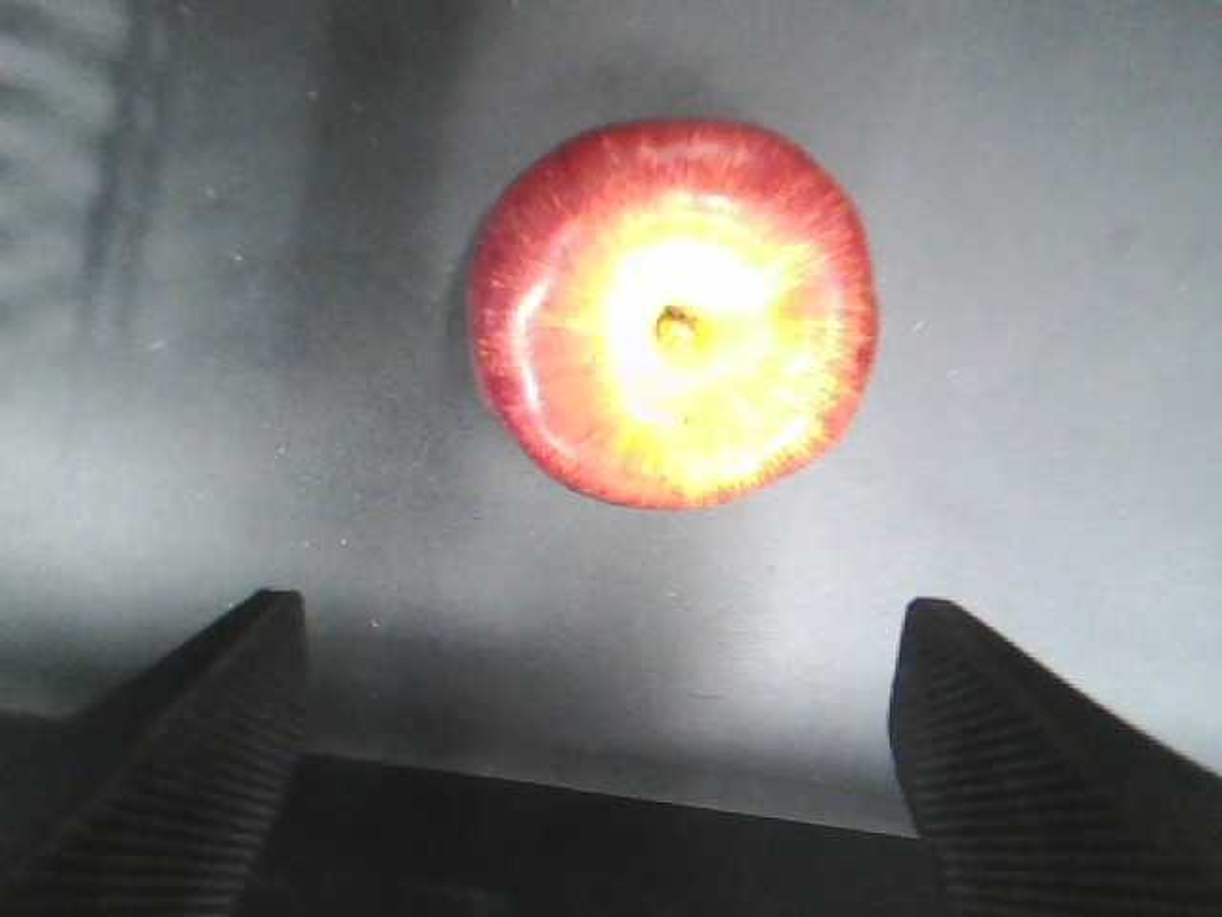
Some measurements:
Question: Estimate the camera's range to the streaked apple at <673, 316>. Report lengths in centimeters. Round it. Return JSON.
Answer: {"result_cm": 16}

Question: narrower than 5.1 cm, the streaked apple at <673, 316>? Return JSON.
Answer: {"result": false}

